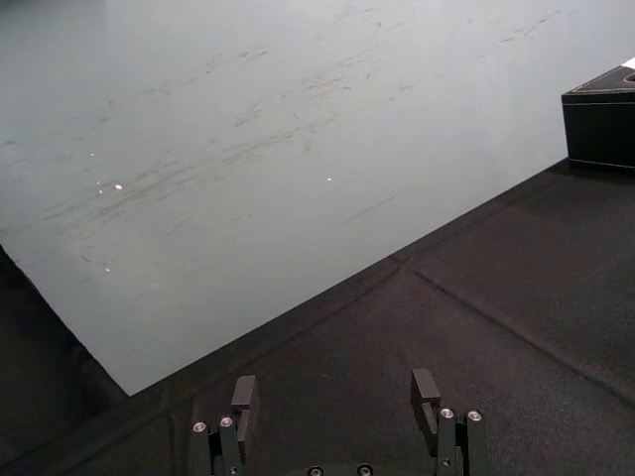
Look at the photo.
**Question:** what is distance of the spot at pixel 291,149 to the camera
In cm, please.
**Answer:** Depth: 66.5cm.

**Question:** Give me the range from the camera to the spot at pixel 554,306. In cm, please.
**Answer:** I'd say 36.0cm.

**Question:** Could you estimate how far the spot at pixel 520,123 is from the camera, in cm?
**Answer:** About 79.0cm from the camera.

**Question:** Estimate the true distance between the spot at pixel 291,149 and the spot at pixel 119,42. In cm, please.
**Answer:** Somewhere around 29.6cm.

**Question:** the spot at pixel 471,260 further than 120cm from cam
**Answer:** No.

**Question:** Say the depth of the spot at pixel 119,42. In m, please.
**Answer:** Estimated at 0.570m.

